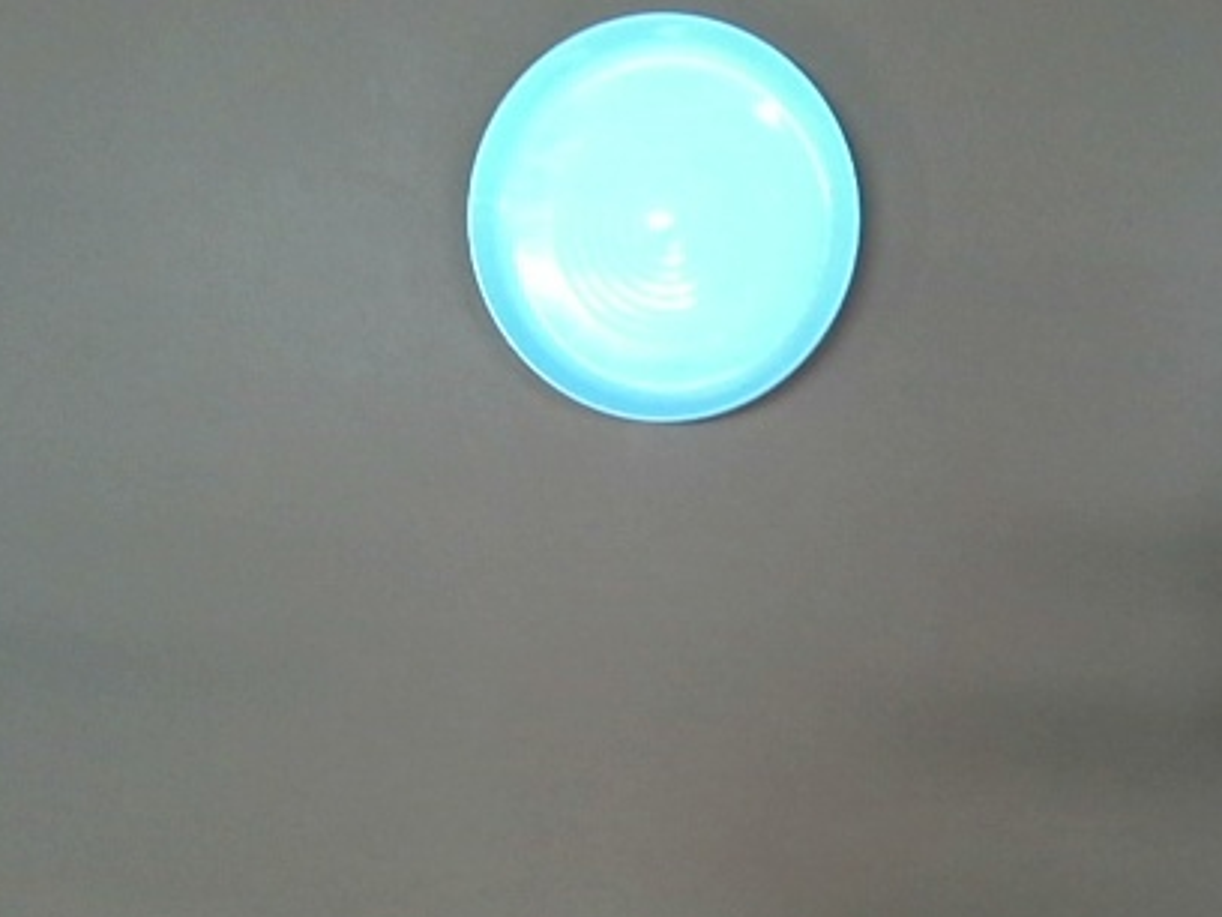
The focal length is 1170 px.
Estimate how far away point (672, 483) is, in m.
0.580
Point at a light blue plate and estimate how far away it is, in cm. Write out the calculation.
Location: (663, 205)
Opposite edges: (663, 13), (663, 421)
Span in pixels = 421 - 13 = 408 px
Real span ~ 18.6 cm
Depth = focal length * real span / span in pixels = 1170 * 18.6 / 408 = 53.3 cm
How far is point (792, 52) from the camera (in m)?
0.543
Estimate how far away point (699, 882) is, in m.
0.613
